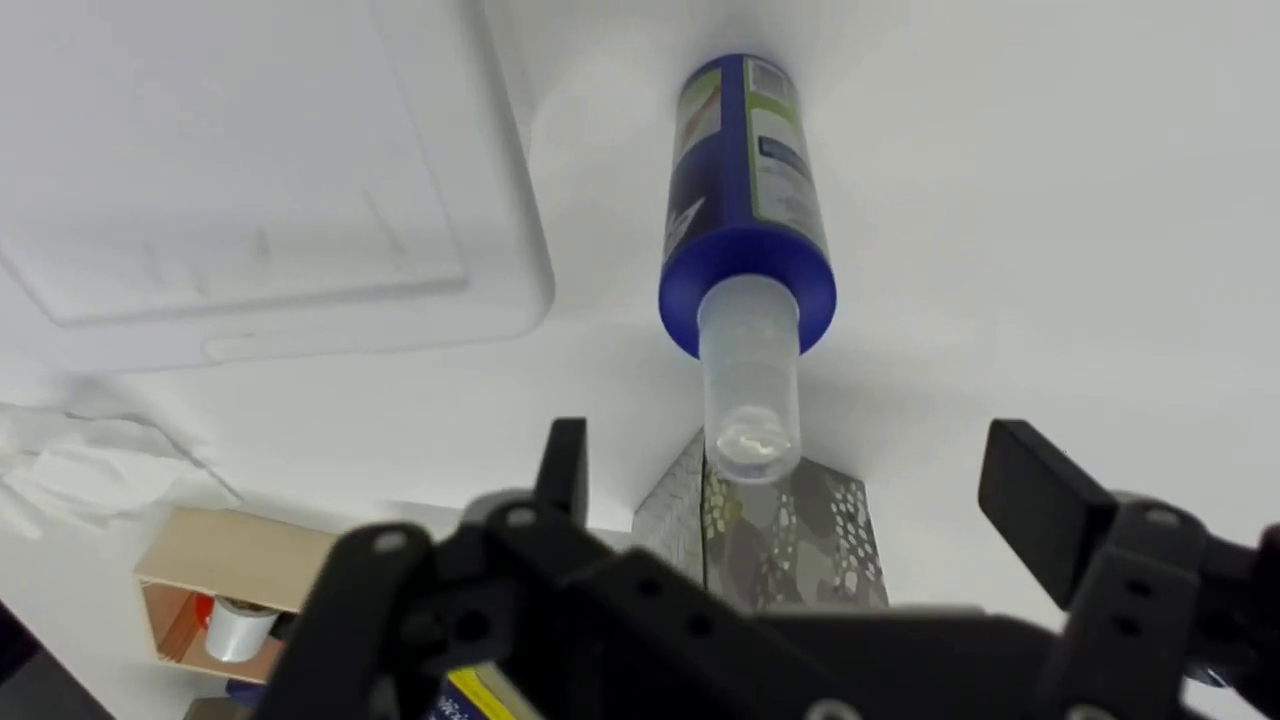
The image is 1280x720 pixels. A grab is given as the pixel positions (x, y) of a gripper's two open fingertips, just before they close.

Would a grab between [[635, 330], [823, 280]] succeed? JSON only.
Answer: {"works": false, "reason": "slips"}

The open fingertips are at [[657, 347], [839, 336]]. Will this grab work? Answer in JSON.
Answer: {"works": true}

